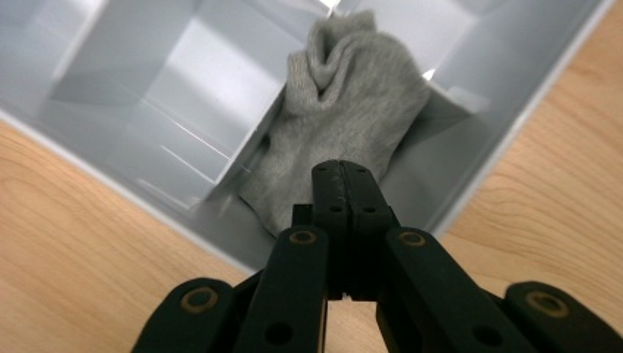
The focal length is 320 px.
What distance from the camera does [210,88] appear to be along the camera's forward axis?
0.16 m

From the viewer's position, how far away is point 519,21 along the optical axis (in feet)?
0.40

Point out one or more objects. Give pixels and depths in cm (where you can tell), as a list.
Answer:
- white plastic divided tray (110, 155): 9.7 cm
- crumpled light grey knitted sock (346, 125)

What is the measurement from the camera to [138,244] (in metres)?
0.17

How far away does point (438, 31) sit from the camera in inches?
6.20

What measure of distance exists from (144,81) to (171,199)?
79 mm

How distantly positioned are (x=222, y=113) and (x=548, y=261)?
193 mm

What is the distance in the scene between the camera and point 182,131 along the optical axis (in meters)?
0.16

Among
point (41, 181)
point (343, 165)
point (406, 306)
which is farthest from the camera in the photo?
point (41, 181)

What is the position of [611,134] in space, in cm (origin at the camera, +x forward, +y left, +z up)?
(16.8, -16.0, 2.3)

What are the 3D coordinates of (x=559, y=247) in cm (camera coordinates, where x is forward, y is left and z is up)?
(17.5, -13.8, -3.9)

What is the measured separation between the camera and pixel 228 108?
158 mm

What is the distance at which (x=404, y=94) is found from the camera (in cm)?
10.2

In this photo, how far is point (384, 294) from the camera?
0.245ft

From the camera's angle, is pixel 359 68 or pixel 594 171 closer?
pixel 359 68

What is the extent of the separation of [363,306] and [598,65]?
175 millimetres

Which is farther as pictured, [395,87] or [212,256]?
[212,256]

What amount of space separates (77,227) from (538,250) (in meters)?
0.25
